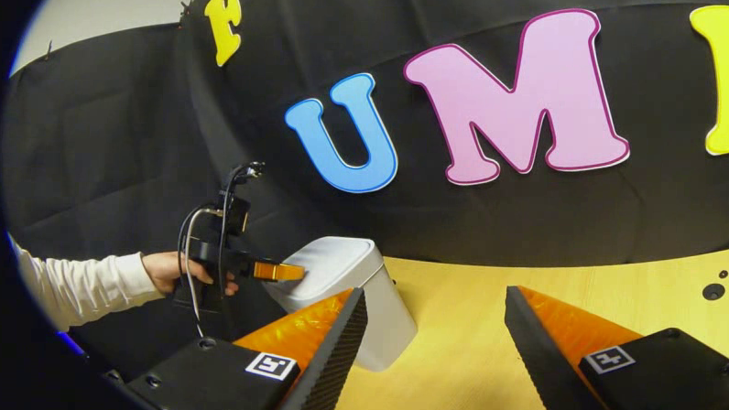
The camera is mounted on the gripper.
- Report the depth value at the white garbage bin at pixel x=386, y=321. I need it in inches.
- 23.1 in
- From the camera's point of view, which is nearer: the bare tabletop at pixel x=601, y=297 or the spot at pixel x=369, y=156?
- The bare tabletop at pixel x=601, y=297
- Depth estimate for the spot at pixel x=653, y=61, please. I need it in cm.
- 23.8 cm
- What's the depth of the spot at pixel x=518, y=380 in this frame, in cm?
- 40.5 cm
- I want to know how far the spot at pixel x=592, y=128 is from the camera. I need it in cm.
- 37.6 cm
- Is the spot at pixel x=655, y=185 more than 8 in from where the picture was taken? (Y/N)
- Y
